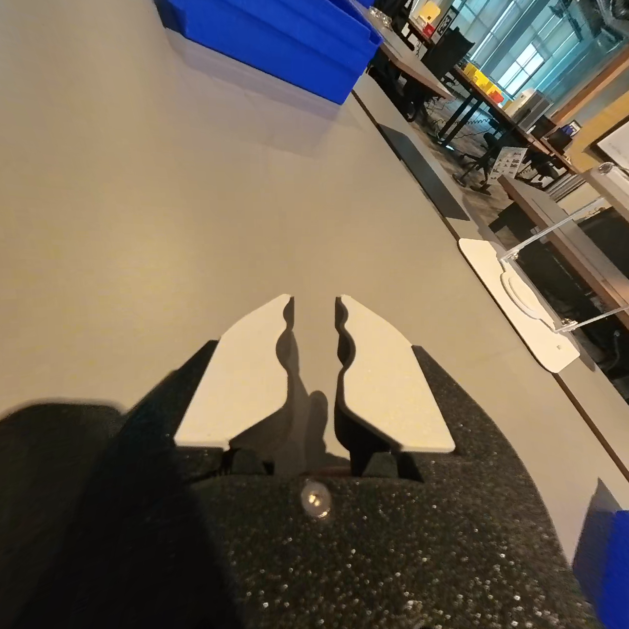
- The spot at (502, 278) nearer to the lens than the table seen at (143, 190)? Answer yes or no.
= no
- camera to the spot at (12, 123) distance pls
Give it in cm.
= 16.8
- Could you estimate how far the spot at (108, 30) is from the camera (cm)?
= 26.5
